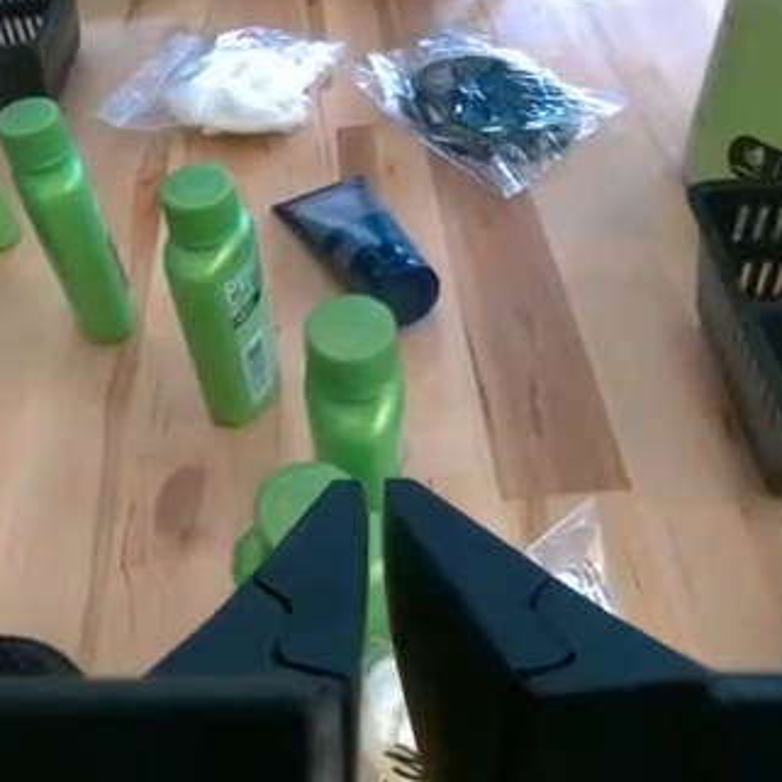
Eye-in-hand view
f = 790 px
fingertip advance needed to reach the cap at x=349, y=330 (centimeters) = 8.3
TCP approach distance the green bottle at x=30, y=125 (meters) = 0.180
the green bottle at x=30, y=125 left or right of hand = left
